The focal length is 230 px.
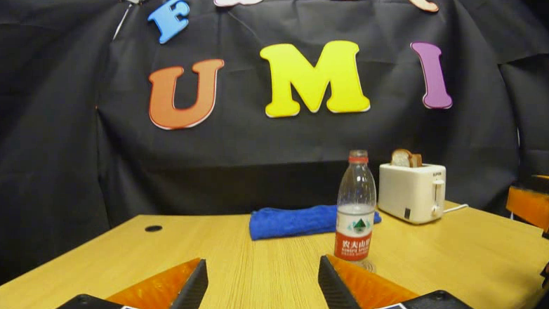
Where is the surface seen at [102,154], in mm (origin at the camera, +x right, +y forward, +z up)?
(-618, 628, 14)

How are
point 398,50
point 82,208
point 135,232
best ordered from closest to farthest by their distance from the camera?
point 135,232 → point 82,208 → point 398,50

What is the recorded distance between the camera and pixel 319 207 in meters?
0.576

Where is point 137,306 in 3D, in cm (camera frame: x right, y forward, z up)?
(-6.2, 6.2, -7.7)

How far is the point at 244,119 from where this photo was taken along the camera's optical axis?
65.3 cm

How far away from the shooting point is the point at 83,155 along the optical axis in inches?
21.83

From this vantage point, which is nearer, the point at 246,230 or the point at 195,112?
the point at 246,230

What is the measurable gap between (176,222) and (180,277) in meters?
0.508

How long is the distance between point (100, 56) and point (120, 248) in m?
0.844

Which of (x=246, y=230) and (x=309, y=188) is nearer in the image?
(x=246, y=230)

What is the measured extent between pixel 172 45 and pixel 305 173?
2.432 ft

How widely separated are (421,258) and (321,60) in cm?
65.8

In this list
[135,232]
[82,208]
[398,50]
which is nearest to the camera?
[135,232]

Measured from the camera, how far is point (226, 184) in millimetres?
641

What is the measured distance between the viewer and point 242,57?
67.8 cm

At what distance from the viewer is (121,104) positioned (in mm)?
655

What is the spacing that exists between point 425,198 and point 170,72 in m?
0.894

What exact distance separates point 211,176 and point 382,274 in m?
0.535

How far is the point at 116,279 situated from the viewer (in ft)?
0.741

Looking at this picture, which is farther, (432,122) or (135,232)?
(432,122)

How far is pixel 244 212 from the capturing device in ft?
2.123

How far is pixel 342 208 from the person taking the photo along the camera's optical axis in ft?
0.954

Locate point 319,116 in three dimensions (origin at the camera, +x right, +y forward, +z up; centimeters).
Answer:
(13.2, 64.1, 12.7)
